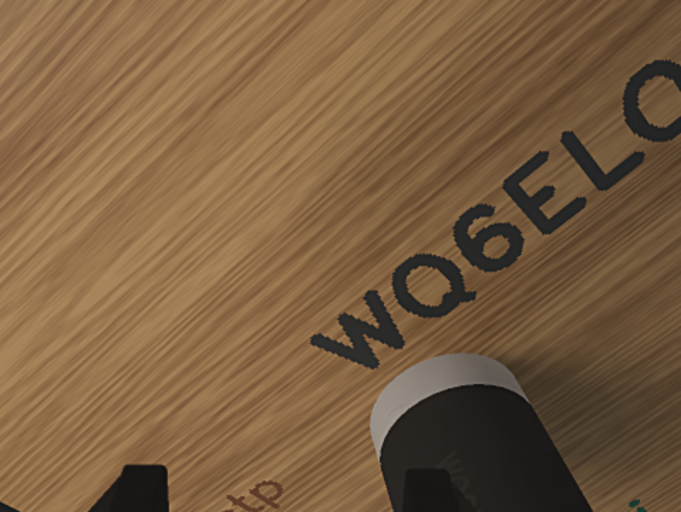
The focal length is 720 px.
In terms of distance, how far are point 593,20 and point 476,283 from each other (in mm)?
82

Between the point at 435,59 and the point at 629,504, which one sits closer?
the point at 435,59

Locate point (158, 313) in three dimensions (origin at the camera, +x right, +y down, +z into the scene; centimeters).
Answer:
(-5.3, 1.7, 20.9)

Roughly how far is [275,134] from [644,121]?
104 mm

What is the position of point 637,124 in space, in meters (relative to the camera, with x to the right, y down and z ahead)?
(0.083, -0.037, 0.205)

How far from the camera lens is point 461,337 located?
0.235m

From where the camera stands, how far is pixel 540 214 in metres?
0.215

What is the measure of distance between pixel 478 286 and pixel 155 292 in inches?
3.84

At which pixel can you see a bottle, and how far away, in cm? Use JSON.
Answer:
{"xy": [488, 458], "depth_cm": 20.1}

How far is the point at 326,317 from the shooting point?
0.221 meters

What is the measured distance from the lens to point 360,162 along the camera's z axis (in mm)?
195

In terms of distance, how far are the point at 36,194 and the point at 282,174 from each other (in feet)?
0.211

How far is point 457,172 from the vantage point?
7.97 inches

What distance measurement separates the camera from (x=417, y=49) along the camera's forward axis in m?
0.181

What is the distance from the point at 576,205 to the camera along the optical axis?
216 millimetres

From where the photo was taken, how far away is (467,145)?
19.8 centimetres
